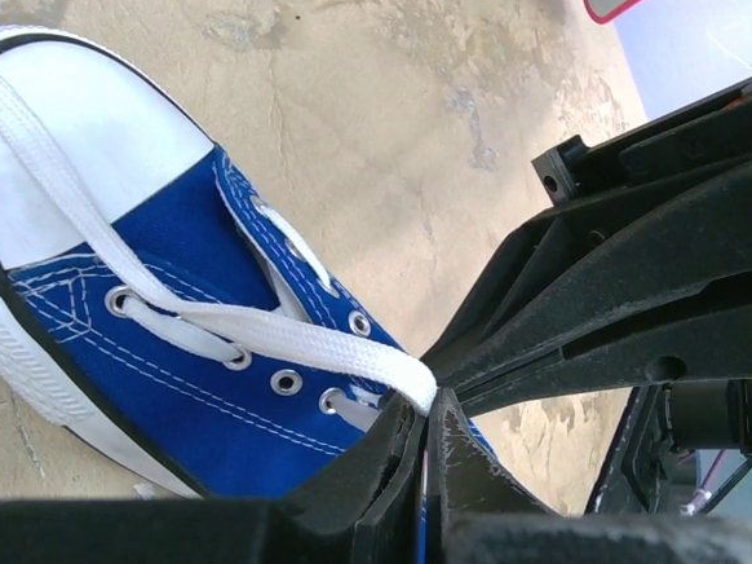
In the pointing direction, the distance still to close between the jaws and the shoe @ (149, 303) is 2.2 cm.
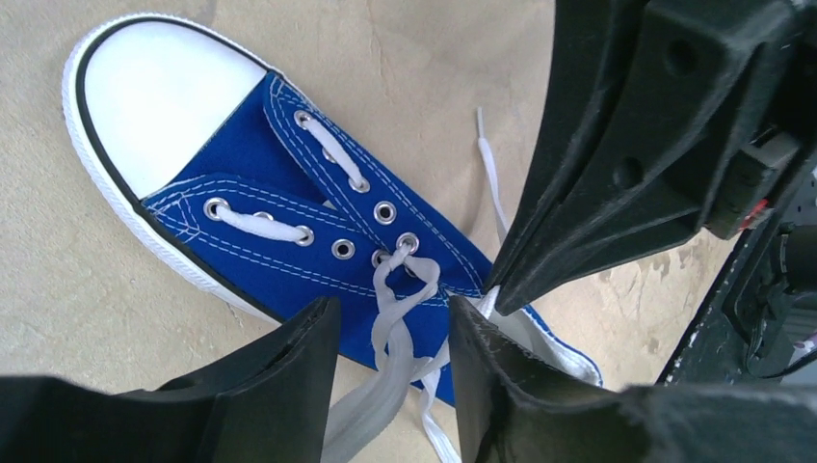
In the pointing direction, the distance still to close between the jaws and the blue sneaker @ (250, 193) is 3.9 cm.
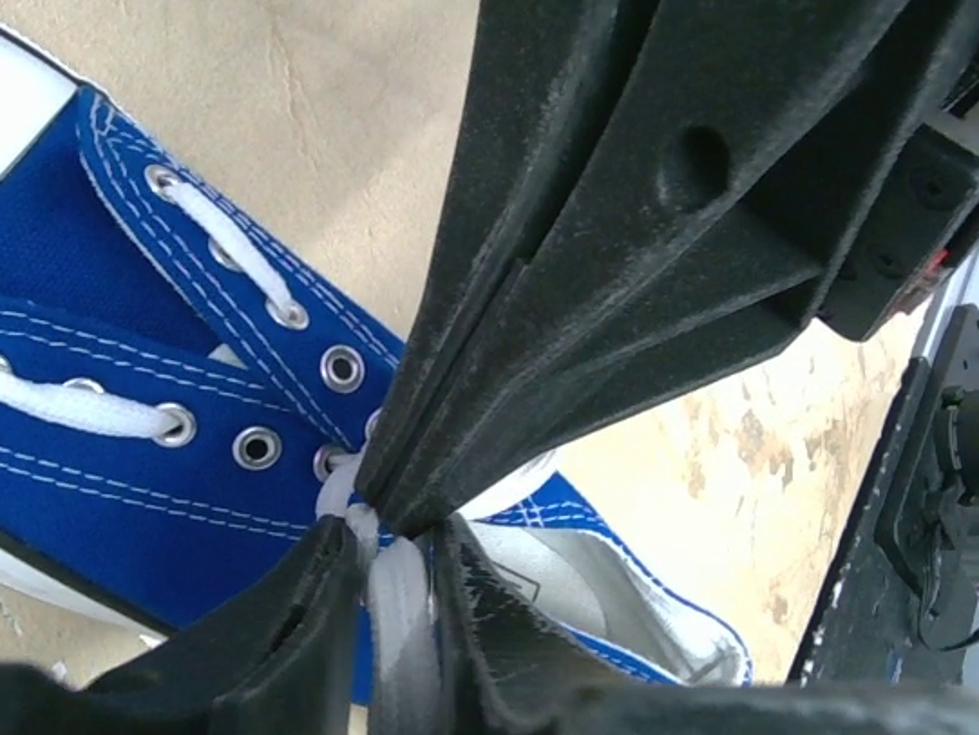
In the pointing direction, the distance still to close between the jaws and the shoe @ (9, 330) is 1.8 cm.
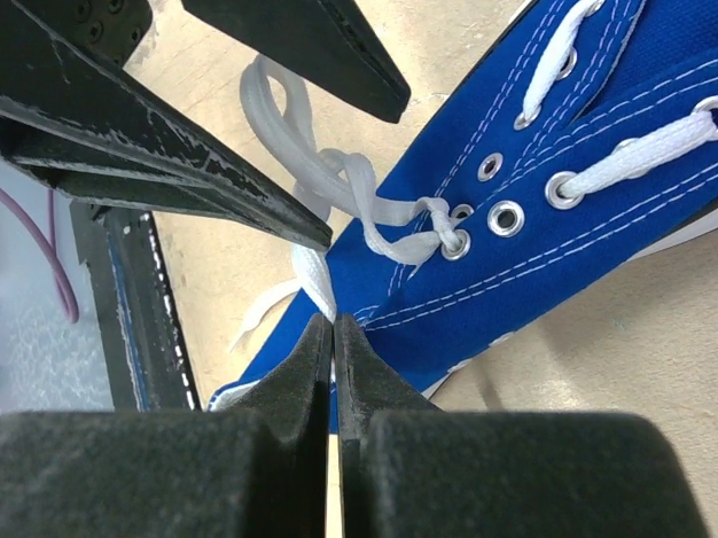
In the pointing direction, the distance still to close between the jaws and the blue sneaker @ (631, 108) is 1.8 cm.
